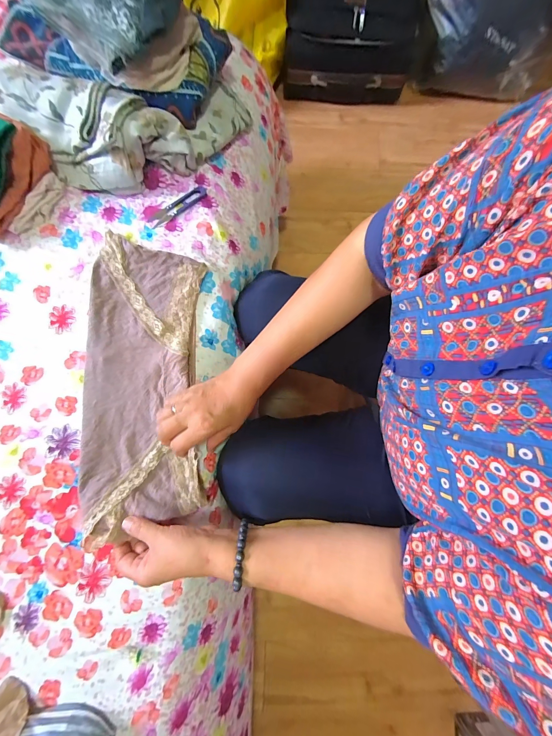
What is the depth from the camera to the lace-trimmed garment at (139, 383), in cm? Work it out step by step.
Edge pixels: (121, 235), (119, 540)
Real size across the view ≈ 42.3 cm
Apparent size = sqrt((121 - 119)^2 + (540 - 235)^2) = 305 px
Focal length ≈ 290 px
Distance from the camera = focal length * real size / apparent size = 290 * 42.3 / 305 = 40.2 cm
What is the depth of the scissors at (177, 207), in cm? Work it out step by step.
Edge pixels: (153, 225), (206, 189)
Real size across the view ≈ 10.0 cm
Apparent size = sqrt((206 - 153)^2 + (225 - 189)^2) = 64 px
Distance from the camera = focal length * real size / apparent size = 290 * 10.0 / 64 = 45.3 cm
